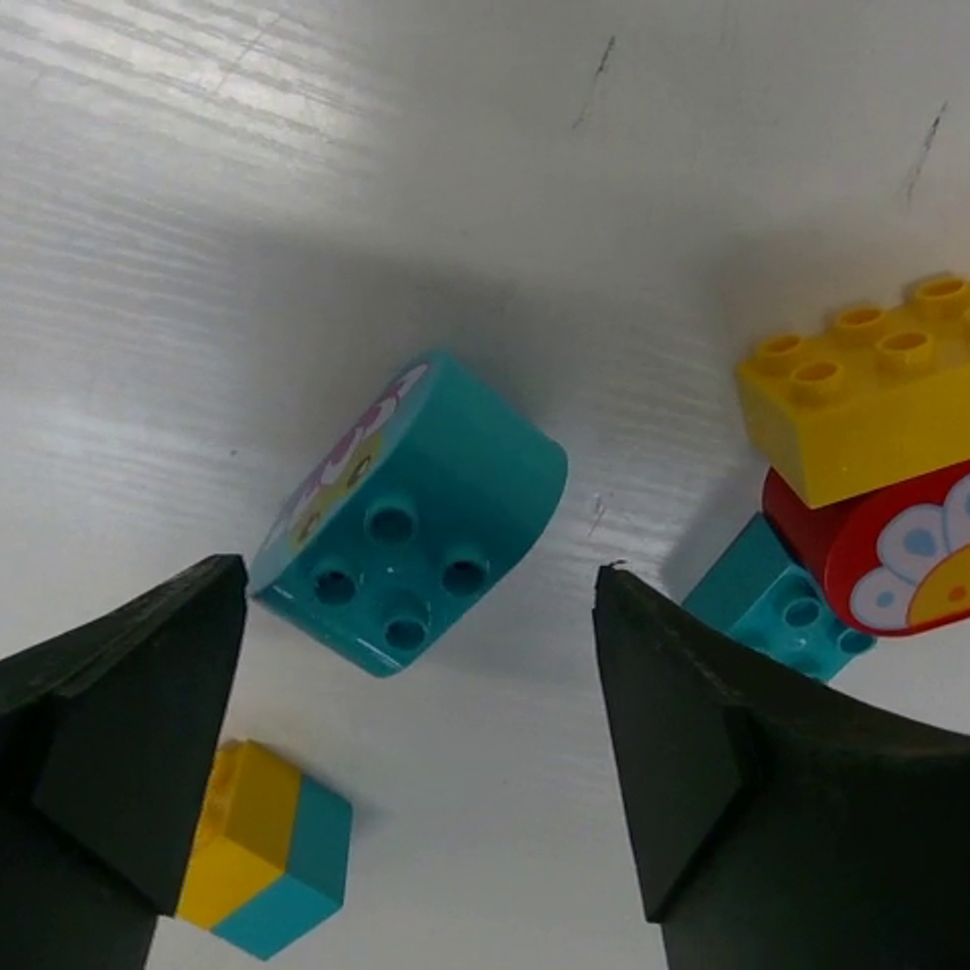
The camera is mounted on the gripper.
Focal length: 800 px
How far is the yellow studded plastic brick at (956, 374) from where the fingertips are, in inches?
4.0 in, roughly.
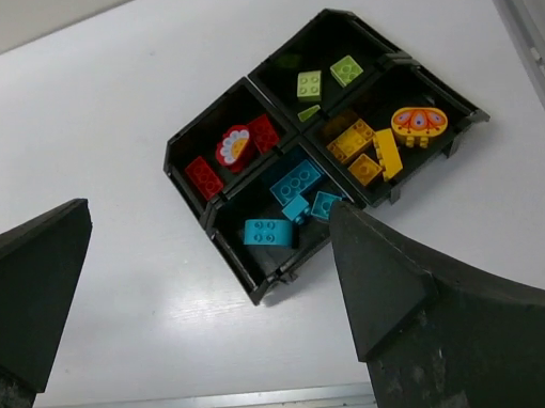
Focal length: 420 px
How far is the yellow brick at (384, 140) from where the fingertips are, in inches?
16.8 in, roughly.
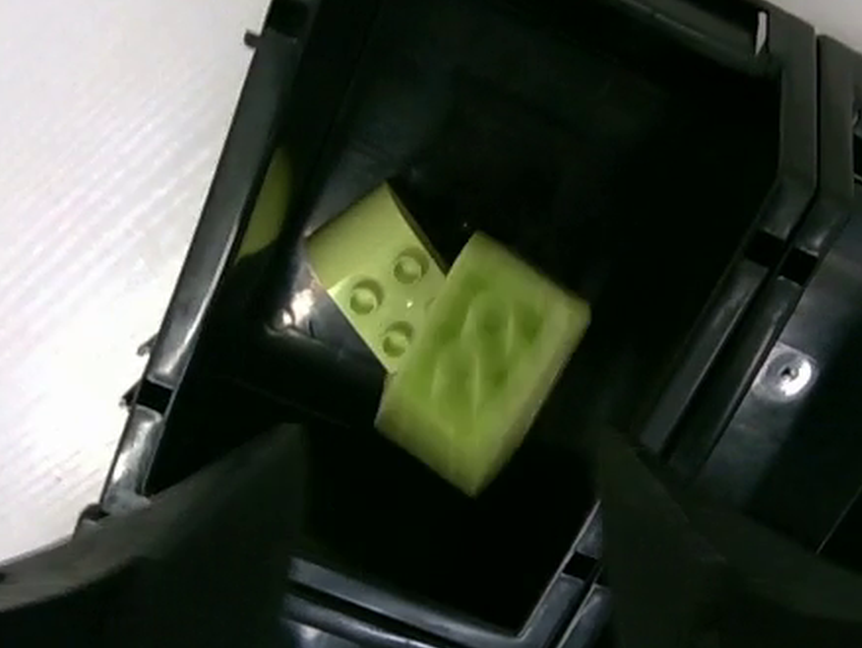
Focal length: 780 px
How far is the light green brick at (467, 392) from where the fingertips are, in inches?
2.3 in, roughly.
